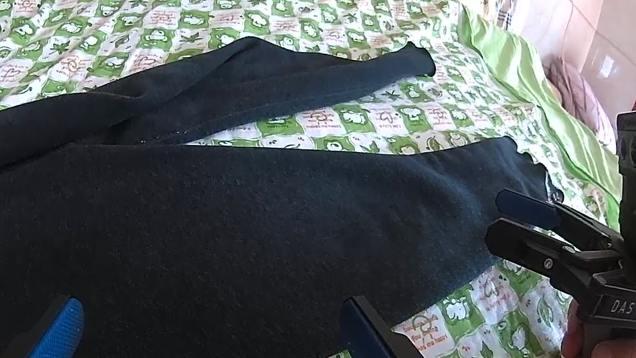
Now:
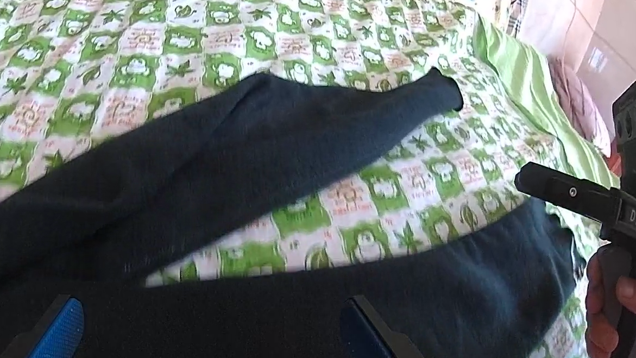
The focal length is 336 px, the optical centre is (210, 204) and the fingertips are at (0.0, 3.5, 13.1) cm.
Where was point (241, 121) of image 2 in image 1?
[235, 70]
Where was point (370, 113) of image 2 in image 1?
[342, 66]
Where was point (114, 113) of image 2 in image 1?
[139, 63]
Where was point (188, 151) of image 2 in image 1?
[194, 76]
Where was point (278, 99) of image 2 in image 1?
[267, 57]
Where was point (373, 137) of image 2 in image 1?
[343, 81]
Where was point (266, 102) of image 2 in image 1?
[257, 58]
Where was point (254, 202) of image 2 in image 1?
[241, 110]
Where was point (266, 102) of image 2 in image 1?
[257, 59]
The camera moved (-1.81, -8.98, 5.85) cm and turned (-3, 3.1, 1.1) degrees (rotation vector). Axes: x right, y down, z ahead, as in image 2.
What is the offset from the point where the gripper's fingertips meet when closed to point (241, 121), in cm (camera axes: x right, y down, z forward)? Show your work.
Match in image 1: (235, 70)
Lens distortion: too large to triangulate
Estimated depth: about 24.2 cm
Right of the camera = (x - centre x) * depth / focal length = (241 - 210) * 24.2 / 336 = 2.2 cm
Down from the camera = (y - centre y) * depth / focal length = (121 - 204) * 24.2 / 336 = -6.0 cm
From the fingertips = (right, down, depth) - fingertips = (2.2, -6.0, 24.2) - (0.0, 3.5, 13.1) = (2.2, -9.5, 11.1) cm
Would closing now pinch that exact spot? no
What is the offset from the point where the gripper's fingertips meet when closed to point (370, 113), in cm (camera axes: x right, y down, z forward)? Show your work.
Match in image 1: (342, 66)
Lens distortion: too large to triangulate
Estimated depth: about 26.6 cm
Right of the camera: about 14.2 cm
Down from the camera: about -8.0 cm
From the fingertips = (right, down, depth) - fingertips = (14.2, -8.0, 26.6) - (0.0, 3.5, 13.1) = (14.2, -11.5, 13.5) cm
Would closing now pinch that exact spot? no
